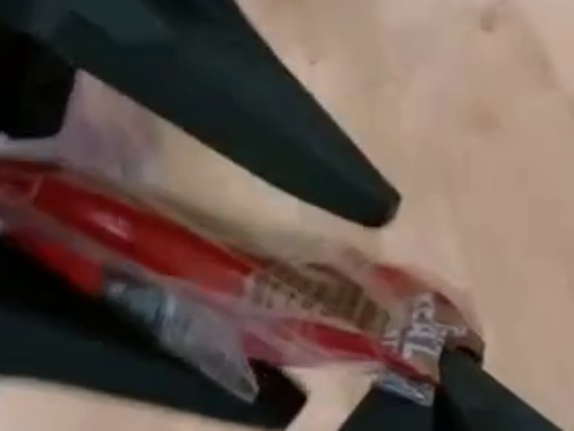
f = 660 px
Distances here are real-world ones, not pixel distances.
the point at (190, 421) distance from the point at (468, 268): 19 cm
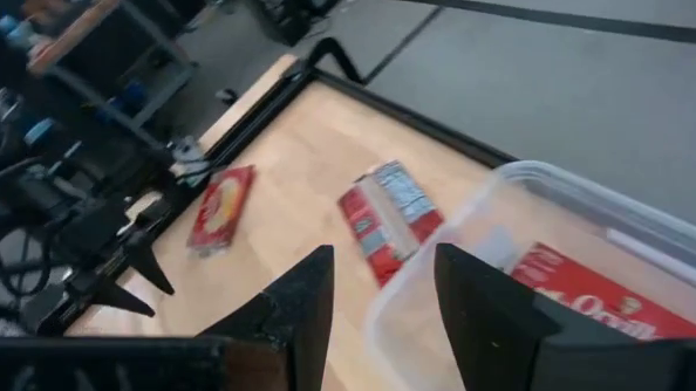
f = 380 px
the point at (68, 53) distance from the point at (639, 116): 313 cm
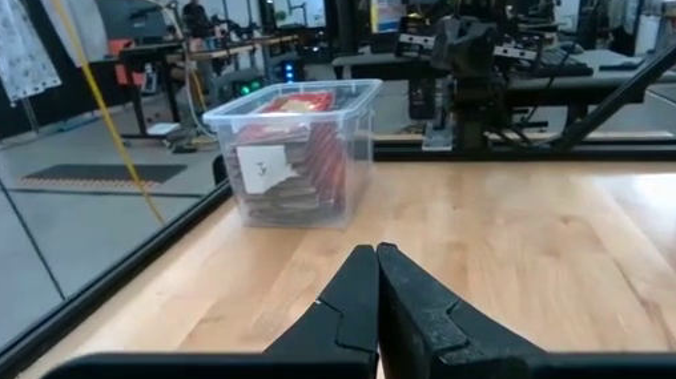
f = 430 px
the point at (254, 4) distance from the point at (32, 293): 400 cm
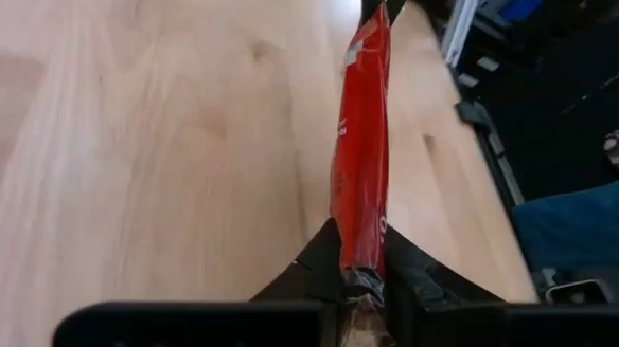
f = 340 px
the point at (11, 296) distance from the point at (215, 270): 8 cm
